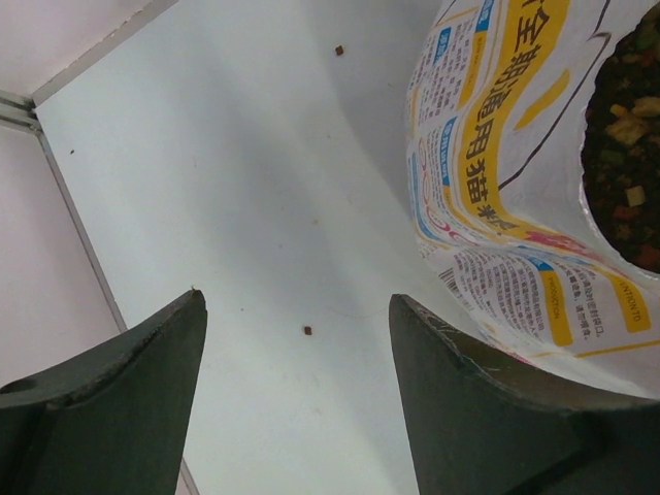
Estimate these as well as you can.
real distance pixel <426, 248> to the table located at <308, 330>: 18.3 cm.
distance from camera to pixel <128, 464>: 8.1 cm.
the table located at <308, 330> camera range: 45.3 cm.
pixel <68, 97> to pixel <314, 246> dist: 35.7 cm.
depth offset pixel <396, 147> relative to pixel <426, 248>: 11.3 cm.
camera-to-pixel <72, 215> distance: 52.4 cm.
